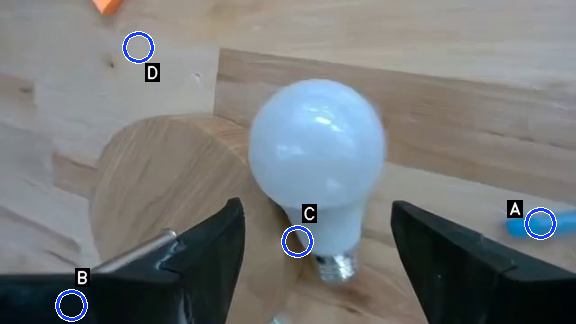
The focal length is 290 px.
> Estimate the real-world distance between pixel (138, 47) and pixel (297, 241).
around 0.165 meters
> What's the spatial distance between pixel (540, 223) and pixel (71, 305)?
around 0.161 meters
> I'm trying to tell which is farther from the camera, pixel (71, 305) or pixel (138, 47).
pixel (138, 47)
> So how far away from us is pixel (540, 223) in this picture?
around 0.125 meters
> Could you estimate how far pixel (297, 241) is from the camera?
around 0.154 meters
